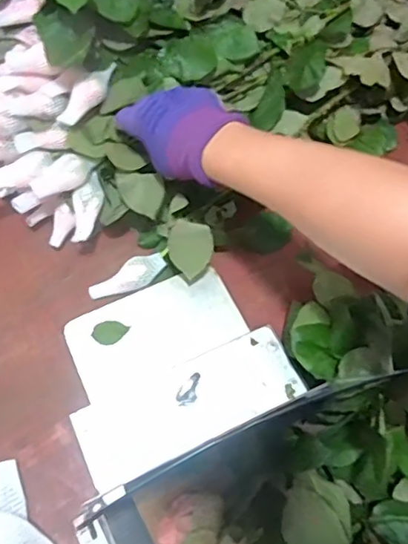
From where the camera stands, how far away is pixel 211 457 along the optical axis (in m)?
0.448

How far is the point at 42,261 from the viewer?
61.2cm

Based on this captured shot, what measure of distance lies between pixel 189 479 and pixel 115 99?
372 mm

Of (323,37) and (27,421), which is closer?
(27,421)

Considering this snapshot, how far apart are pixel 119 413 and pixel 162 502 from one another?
121 millimetres

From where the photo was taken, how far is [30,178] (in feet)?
1.825

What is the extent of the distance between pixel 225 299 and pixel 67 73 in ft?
0.935

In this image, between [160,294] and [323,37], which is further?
[323,37]

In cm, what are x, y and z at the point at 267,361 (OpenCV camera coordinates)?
(6.0, 8.7, 57.1)

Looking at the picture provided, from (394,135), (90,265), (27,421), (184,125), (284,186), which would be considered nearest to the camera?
(284,186)

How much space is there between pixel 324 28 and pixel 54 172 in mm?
369

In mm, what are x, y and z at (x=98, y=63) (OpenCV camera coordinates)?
(-110, -217, 561)

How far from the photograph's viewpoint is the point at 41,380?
56.8cm

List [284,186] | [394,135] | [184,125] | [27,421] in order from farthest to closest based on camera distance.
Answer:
[394,135] > [27,421] > [184,125] > [284,186]

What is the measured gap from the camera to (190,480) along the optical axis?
0.446 metres

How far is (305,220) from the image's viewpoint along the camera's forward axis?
402 millimetres

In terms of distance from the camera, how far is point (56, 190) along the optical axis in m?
0.565

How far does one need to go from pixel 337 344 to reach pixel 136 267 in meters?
0.214

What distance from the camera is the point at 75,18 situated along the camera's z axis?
0.532 metres

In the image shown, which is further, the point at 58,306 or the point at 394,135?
the point at 394,135

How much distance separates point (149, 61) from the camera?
58.6 cm

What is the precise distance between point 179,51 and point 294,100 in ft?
0.449

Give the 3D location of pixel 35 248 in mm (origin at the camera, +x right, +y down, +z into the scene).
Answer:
(-191, -27, 617)
